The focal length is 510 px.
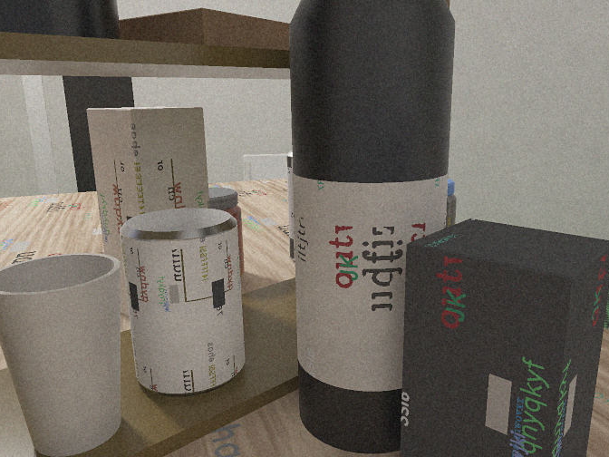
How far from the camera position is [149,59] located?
9.73 inches

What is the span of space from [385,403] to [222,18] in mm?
247

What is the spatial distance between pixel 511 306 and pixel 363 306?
79mm

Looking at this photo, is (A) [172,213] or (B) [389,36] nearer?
(B) [389,36]

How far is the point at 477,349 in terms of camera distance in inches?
8.89

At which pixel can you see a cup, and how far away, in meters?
(62, 346), 0.259 meters

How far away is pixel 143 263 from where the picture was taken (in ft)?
1.01

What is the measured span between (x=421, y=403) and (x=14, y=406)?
0.25 m

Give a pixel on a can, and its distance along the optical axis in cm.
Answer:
(184,299), 31.1 cm

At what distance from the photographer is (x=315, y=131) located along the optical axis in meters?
0.26

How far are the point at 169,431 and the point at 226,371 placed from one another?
0.172 ft

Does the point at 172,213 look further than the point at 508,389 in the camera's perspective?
Yes

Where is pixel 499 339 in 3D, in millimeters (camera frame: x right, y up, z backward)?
(85, -48, -217)

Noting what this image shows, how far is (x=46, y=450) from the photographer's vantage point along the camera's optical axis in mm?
279

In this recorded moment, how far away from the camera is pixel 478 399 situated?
230 millimetres

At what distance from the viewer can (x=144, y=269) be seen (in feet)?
1.01

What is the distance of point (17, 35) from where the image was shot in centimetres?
21.1

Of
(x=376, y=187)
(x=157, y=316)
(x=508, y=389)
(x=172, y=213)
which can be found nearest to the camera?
(x=508, y=389)

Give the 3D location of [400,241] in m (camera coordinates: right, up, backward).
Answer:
(0.049, -0.007, -0.257)
